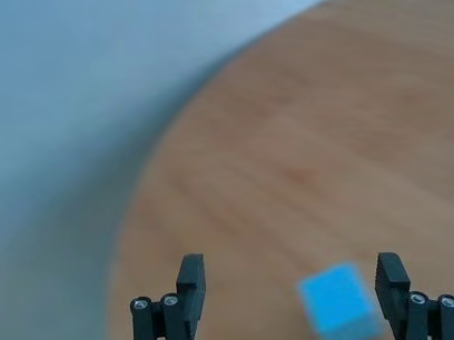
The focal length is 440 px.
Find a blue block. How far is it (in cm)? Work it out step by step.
Location: (341, 309)
Endpoints: (311, 320), (368, 295)
Apparent span = √((368 - 311)² + (320 - 295)²) = 62 px
Physical span ≈ 3.1 cm
Distance from the camera = focal length × physical span / apparent span = 440 × 3.1 / 62 = 22.0 cm
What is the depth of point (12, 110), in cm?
42.4
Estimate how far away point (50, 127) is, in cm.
44.9
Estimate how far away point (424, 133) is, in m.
0.32
